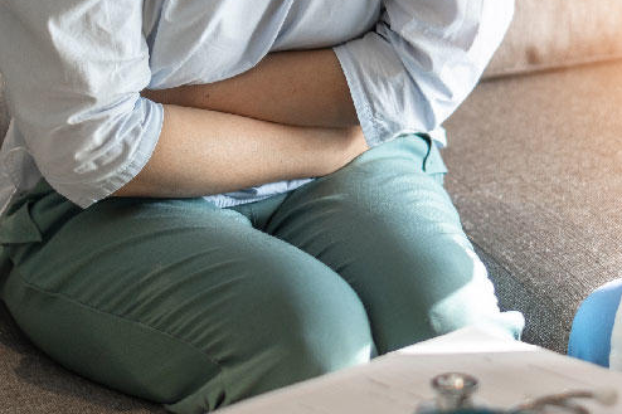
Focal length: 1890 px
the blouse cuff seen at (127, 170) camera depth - 6.3 ft.
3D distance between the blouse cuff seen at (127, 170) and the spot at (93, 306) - 0.5 ft.
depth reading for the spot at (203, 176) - 6.5 ft.
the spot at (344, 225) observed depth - 6.6 ft.
